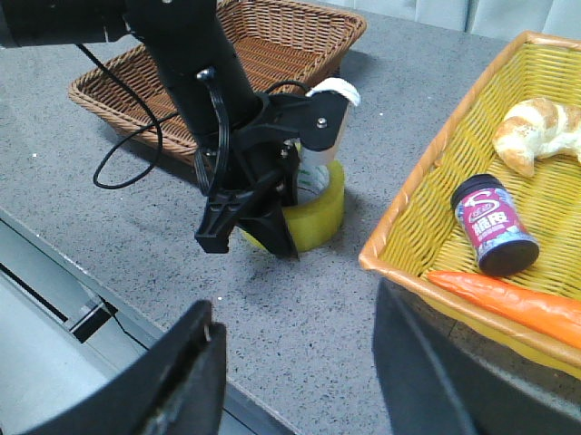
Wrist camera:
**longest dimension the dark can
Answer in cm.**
8.8 centimeters

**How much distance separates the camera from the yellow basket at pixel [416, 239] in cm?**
37.6 centimeters

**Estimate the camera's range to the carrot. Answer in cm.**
31.3 centimeters

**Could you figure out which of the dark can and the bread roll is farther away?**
the bread roll

